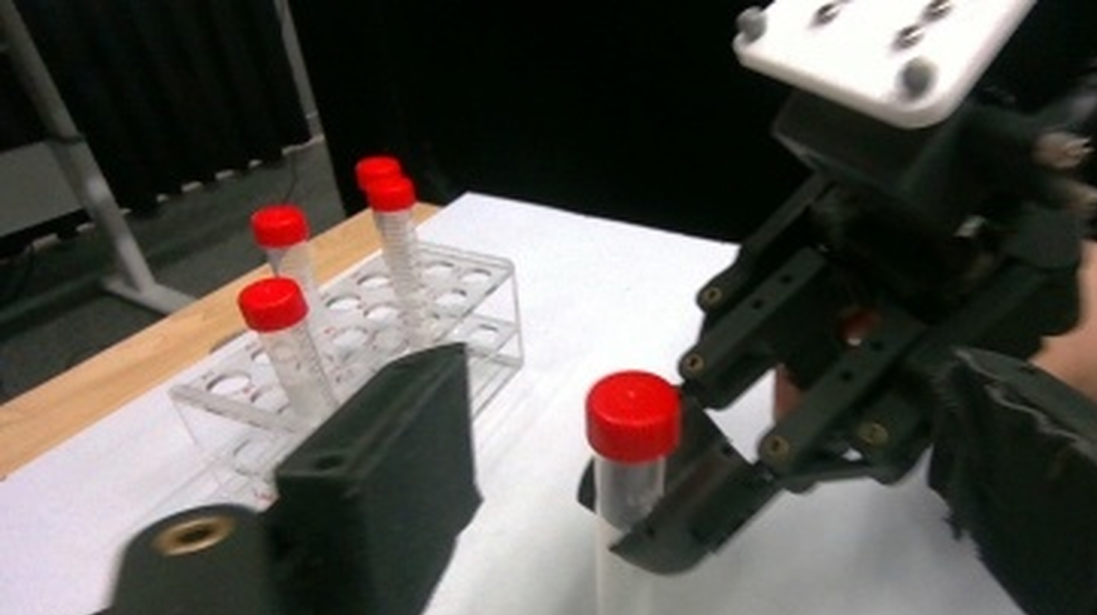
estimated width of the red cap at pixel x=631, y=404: 20 millimeters
